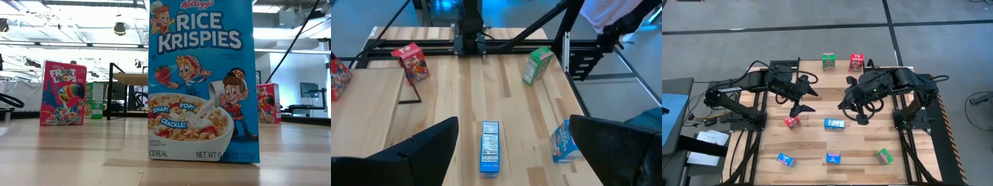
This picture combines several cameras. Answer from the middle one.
Q: to reach the blue box at (489, 147) do the jaws go right? (Y/N)
A: N.
Q: What distance is the blue box at (489, 147) from the camera at (centimetres)? Digits only.
A: 39.4
Q: What is the vertical displacement of the blue box at (489, 147) from the gripper axis in the gripper frame (centimetres)? Digits only. Use signs: + is down.
A: 19.6
